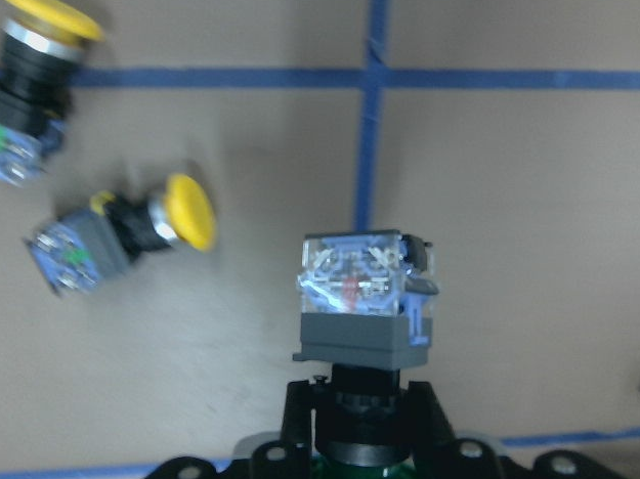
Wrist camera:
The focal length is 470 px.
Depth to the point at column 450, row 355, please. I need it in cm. 31.8 cm
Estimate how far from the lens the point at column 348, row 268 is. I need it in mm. 149 mm
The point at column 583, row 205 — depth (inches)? 11.4 in
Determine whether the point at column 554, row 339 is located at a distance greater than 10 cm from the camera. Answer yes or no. yes
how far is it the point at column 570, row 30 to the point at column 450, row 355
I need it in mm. 206 mm
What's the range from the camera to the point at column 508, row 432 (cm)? 34.6 cm
